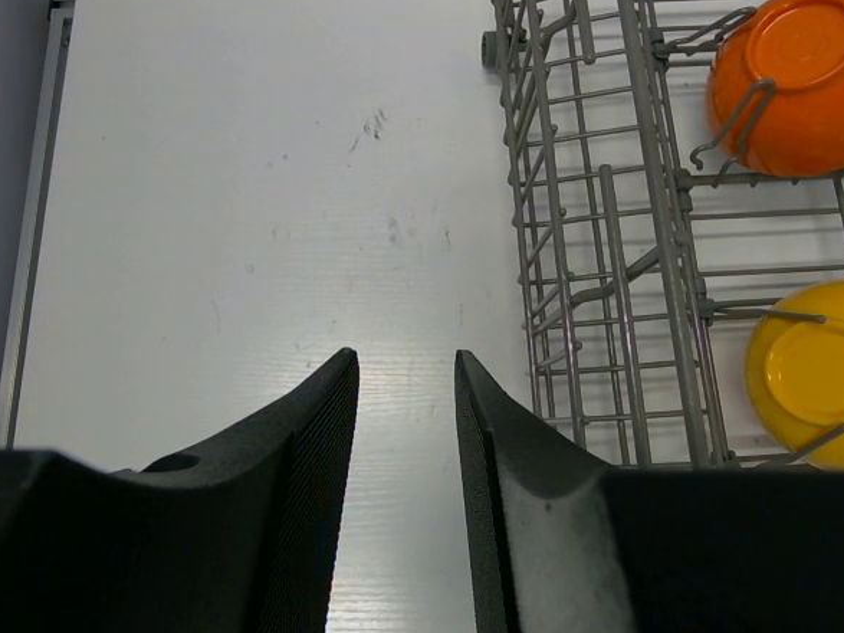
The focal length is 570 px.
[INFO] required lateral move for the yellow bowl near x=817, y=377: right
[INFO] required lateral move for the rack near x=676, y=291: right
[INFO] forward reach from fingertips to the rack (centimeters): 1.7
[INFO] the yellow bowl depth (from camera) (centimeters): 27.8
